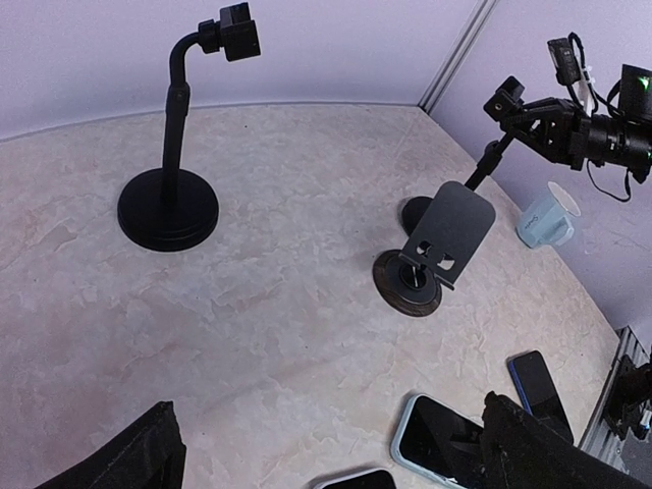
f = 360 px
If I'm looking through this camera, how far away is the surface at (534, 241)?
Answer: Approximately 0.581 metres.
Is the surface at (117, 398) or the surface at (128, 134) the nearer one?
Answer: The surface at (117, 398).
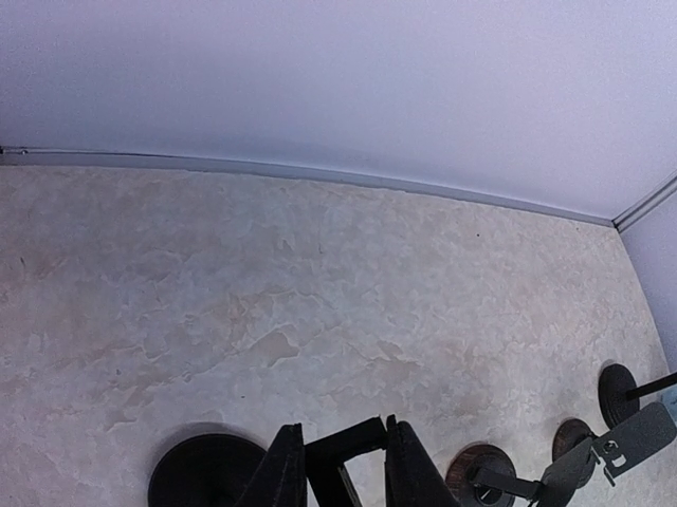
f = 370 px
If I'm looking through this camera, how far away is the surface at (212, 92)?
Answer: Approximately 0.329 metres.
Is the surface at (426, 388) or the surface at (272, 453) the nearer one?
Answer: The surface at (272, 453).
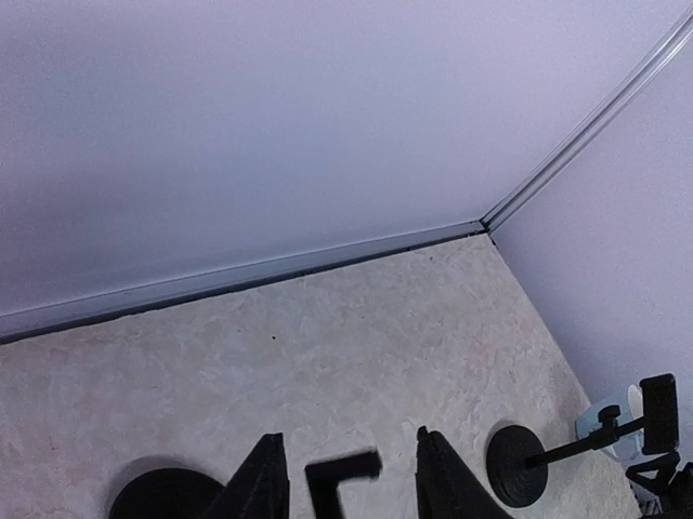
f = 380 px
If I'm looking through this camera, how far away is the surface at (468, 218)?
Answer: Approximately 0.702 metres.
Is the surface at (256, 62) or the surface at (390, 271) the nearer one?
Answer: The surface at (256, 62).
